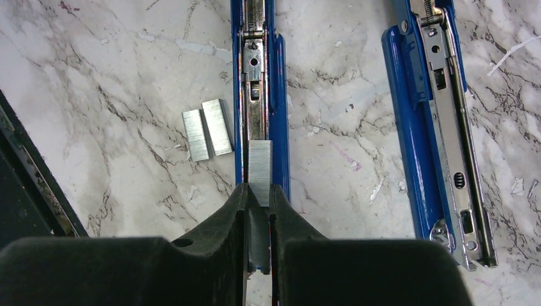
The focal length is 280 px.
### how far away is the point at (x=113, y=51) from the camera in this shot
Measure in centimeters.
The point at (x=113, y=51) sits about 18.5 centimeters away.

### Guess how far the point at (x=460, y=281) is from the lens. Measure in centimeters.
3.1 centimeters, roughly.

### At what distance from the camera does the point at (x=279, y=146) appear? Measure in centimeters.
17.0 centimeters from the camera.

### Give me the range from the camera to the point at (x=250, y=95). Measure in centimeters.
15.4 centimeters from the camera.

